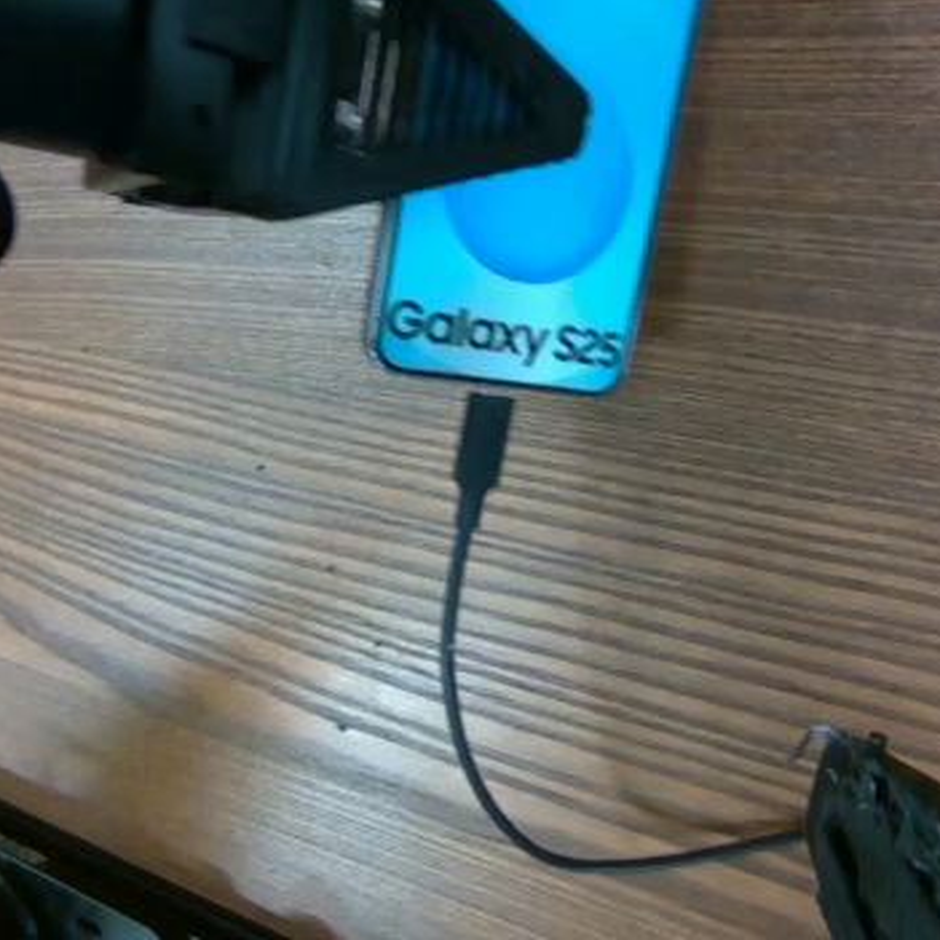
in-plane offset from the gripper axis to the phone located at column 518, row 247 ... Right: 29 millimeters; up: 30 millimeters.
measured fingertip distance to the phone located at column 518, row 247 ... 144 millimeters.
